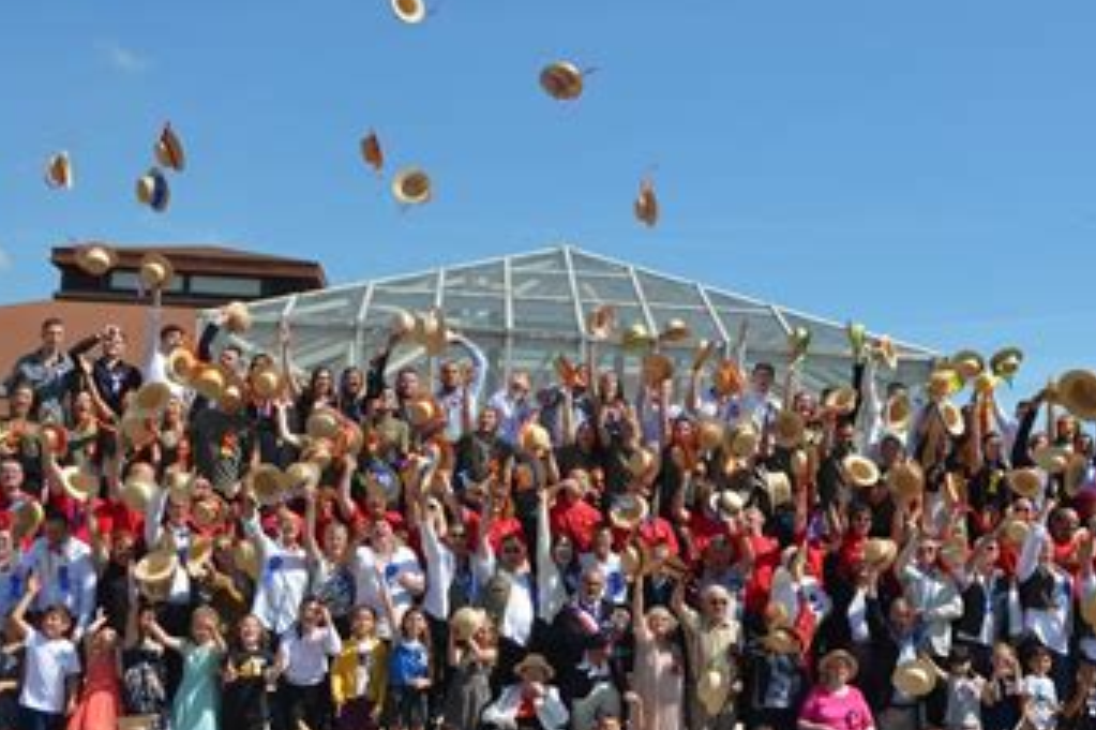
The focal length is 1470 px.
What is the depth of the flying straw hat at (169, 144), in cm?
1152.3
